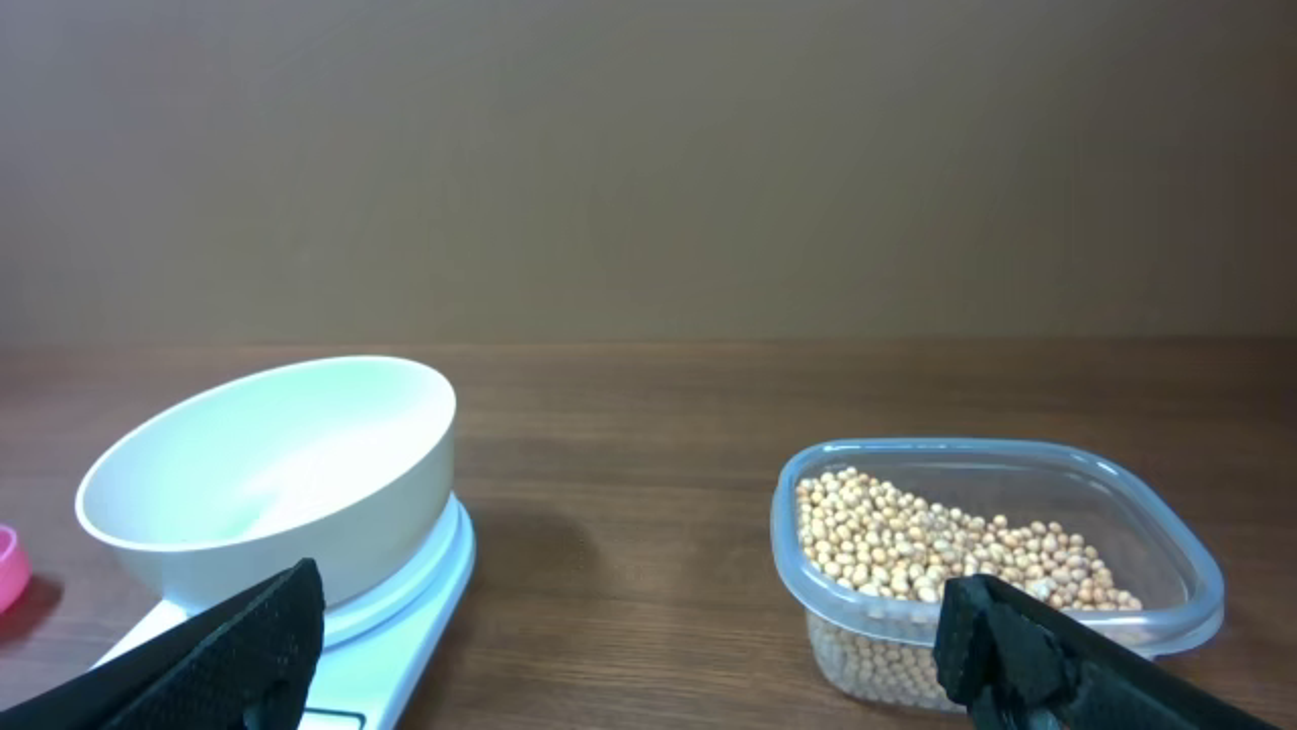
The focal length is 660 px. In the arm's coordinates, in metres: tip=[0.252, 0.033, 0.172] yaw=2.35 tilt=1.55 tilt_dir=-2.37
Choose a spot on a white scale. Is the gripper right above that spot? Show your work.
White scale: pixel (386, 627)
Where the gripper would land: below the image
Gap right in the image: about -0.132 m
Gap up in the image: about 0.153 m
Image right, in the arm's axes = (cos(yaw), sin(yaw)) = (cos(2.35), sin(2.35)) = (-0.703, 0.711)
Image up, in the arm's axes = (-sin(yaw), cos(yaw)) = (-0.711, -0.703)
Move = gap right * image right + gap up * image up = -0.132 * (-0.703, 0.711) + 0.153 * (-0.711, -0.703) = (-0.016, -0.201) m
Target = tip + move = (0.252, 0.033) + (-0.016, -0.201) = (0.236, -0.168) m
Distance to move = sqrt((-0.016)^2 + (-0.201)^2) = 0.202 m
Lined up (within 0.02 m)? 0.202 >= 0.02, so no
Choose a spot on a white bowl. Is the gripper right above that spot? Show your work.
White bowl: pixel (290, 469)
Where the gripper would land: below the image
Gap right in the image: about -0.219 m
Gap up in the image: about 0.251 m
Image right, in the arm's axes = (cos(yaw), sin(yaw)) = (cos(2.35), sin(2.35)) = (-0.703, 0.711)
Image up, in the arm's axes = (-sin(yaw), cos(yaw)) = (-0.711, -0.703)
Move = gap right * image right + gap up * image up = -0.219 * (-0.703, 0.711) + 0.251 * (-0.711, -0.703) = (-0.025, -0.332) m
Target = tip + move = (0.252, 0.033) + (-0.025, -0.332) = (0.227, -0.299) m
Distance to move = sqrt((-0.025)^2 + (-0.332)^2) = 0.333 m
Lined up (within 0.02 m)? 0.333 >= 0.02, so no
